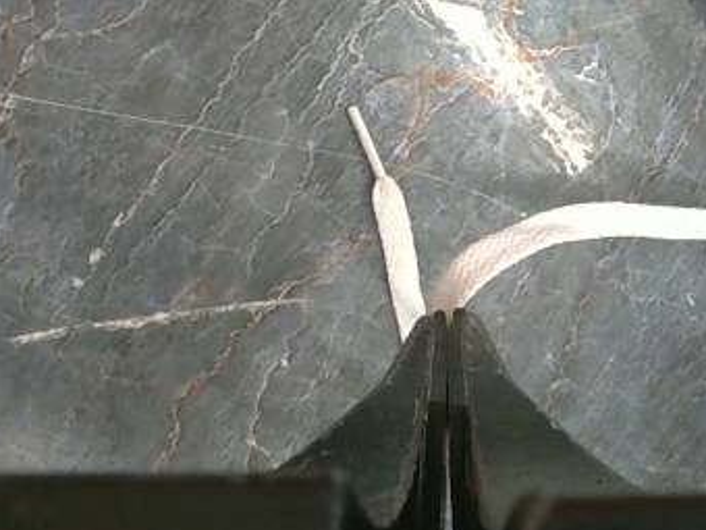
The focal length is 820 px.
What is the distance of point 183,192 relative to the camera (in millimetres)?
194

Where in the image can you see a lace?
[613, 229]

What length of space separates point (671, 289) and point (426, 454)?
0.161 m

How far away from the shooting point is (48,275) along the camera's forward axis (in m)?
0.194

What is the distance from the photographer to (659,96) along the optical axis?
0.687 feet

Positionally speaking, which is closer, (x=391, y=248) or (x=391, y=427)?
(x=391, y=427)

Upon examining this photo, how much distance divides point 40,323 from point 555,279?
128 millimetres

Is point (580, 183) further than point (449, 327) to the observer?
Yes

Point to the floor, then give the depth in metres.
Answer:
(343, 281), 0.207 metres

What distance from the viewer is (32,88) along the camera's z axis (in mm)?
182

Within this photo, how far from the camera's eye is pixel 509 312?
0.715ft

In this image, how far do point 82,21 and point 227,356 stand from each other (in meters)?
0.084

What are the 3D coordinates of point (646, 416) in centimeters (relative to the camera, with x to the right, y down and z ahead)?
(8.7, 4.5, 23.5)

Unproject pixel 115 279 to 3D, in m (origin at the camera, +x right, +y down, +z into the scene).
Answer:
(-0.054, 0.003, 0.196)

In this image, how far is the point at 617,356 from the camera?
8.99 inches

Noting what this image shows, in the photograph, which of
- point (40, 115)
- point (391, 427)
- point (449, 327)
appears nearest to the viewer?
point (391, 427)

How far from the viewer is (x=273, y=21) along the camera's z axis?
0.614 feet

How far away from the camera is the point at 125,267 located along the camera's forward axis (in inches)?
7.73

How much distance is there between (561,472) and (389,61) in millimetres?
134
